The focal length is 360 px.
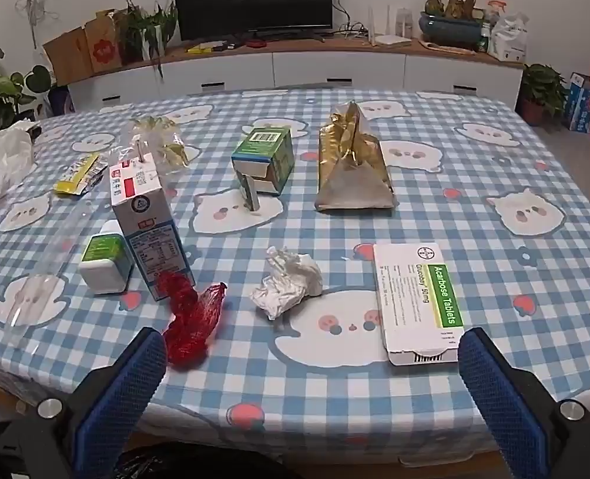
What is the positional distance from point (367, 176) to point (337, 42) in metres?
1.333

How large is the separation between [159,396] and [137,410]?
18.2 cm

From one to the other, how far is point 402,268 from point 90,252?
27.9 centimetres

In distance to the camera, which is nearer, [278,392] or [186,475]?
[278,392]

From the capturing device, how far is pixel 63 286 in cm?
32.3

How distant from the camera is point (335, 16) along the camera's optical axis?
57.00 inches

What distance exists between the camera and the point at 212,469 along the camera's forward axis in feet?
1.315

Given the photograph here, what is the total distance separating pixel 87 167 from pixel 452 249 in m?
0.496

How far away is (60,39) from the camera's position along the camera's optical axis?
129.4 cm

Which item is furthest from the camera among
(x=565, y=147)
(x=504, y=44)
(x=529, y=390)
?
(x=565, y=147)

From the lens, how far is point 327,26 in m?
1.423

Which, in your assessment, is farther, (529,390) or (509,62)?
(509,62)

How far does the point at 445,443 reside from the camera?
0.232 m

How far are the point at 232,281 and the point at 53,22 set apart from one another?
2221 mm

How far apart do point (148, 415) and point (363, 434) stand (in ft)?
0.528

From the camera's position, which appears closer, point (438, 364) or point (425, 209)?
point (438, 364)

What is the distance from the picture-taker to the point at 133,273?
33.3 cm

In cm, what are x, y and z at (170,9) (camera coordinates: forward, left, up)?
(144.2, 63.1, 112.2)

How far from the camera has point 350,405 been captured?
22.9 centimetres

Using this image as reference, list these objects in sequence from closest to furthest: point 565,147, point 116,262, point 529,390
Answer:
point 529,390 → point 116,262 → point 565,147

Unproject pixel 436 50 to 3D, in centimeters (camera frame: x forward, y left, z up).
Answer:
(131.8, -59.7, 81.2)

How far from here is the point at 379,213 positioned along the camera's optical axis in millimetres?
376

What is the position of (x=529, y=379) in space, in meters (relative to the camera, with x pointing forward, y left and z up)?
(0.071, -0.057, -0.035)
